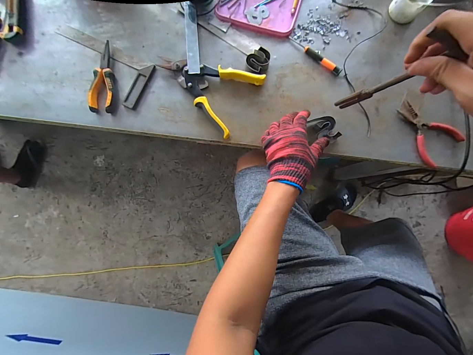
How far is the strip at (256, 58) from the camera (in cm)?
50.9
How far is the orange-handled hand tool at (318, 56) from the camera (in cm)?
51.7
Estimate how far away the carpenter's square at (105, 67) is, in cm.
52.2
